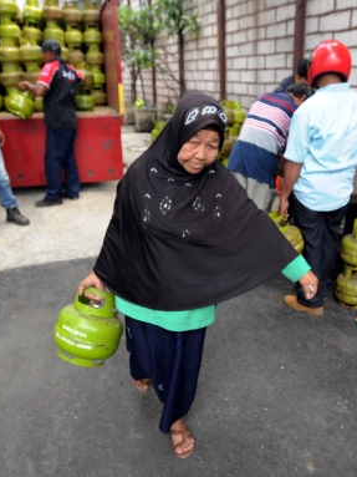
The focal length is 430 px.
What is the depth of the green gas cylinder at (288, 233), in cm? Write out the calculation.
Edges: (271, 211), (302, 251)
True size ≈ 37.4 cm
Apparent size = √((302 - 271)² + (251 - 211)²) = 51 px
Distance = focal length · true size / apparent size = 430 · 37.4 / 51 = 315.3 cm
